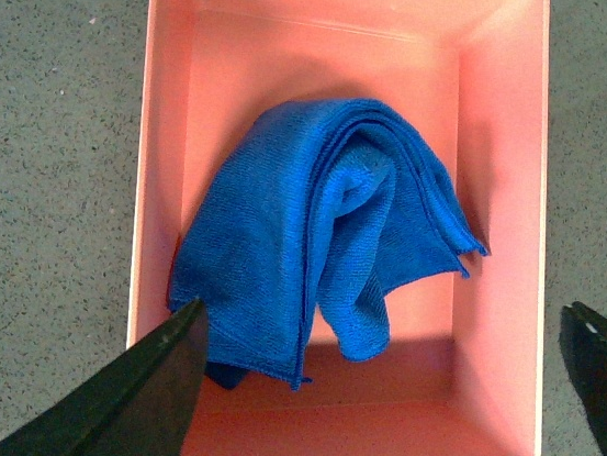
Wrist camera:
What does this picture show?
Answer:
A blue cloth lies loosely folded inside a salmon-pink bin on a speckled grey surface, with dark gripper fingers at the left and right edges.
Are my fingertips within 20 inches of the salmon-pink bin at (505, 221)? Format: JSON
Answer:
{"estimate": true}
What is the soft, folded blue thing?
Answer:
A cloth or small towel
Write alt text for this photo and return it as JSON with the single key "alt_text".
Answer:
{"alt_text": "A crumpled blue cloth lying in a salmon-pink bin on a speckled grey surface, seen from above."}
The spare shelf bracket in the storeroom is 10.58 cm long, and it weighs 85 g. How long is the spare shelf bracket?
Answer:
The spare shelf bracket is 10.58 cm long.
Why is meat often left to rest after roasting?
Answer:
Resting lets the juices settle back through the meat, so less runs out when it is carved.
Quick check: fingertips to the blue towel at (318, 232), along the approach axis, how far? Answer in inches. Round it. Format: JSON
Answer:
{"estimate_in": 6}
